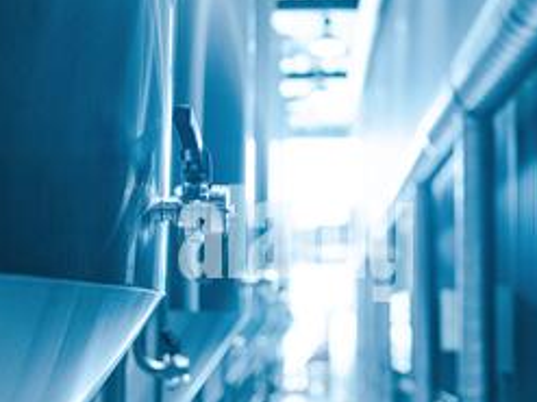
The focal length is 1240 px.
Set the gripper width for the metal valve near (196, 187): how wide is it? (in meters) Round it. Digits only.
0.1
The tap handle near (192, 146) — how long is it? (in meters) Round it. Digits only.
0.1
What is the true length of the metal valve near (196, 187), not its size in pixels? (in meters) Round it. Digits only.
0.2
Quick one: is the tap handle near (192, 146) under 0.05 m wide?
yes
